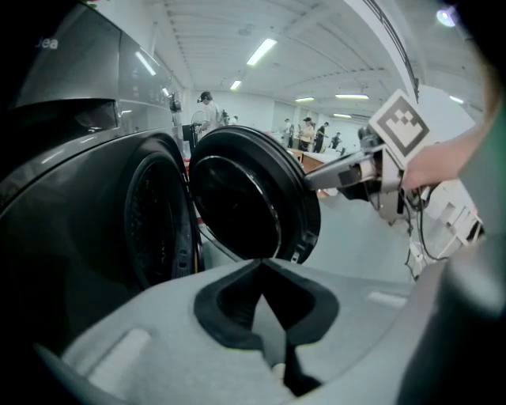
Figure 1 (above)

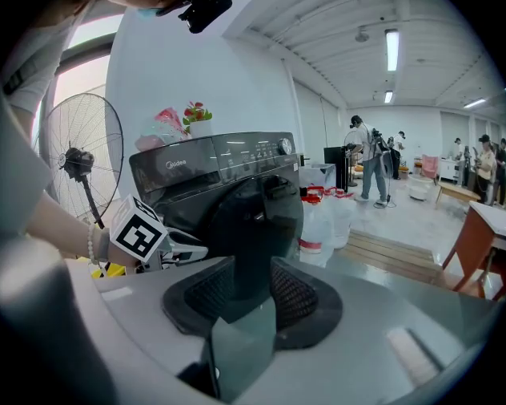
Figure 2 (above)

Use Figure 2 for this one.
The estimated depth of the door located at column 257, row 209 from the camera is 35.4cm.
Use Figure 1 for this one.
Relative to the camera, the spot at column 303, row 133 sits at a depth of 312.7cm.
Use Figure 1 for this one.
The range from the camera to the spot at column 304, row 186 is 19.4cm.
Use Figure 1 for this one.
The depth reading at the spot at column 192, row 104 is 357.6cm.
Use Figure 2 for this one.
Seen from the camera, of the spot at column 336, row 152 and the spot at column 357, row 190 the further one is the spot at column 357, row 190.
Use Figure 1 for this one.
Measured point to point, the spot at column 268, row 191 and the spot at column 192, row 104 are 560.6cm apart.
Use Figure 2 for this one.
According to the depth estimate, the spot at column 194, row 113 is 31.3cm from the camera.
